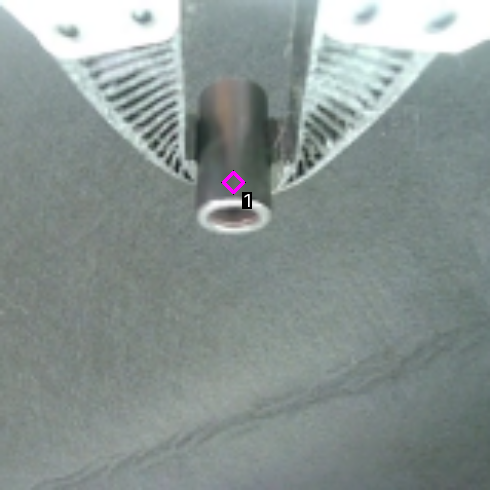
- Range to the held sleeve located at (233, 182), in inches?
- 4.6 inches from the camera.
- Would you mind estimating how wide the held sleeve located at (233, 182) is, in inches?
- Around 0.7 inches, I'd say.
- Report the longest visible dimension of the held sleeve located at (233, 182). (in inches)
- Roughly 1.6 inches at its longest.
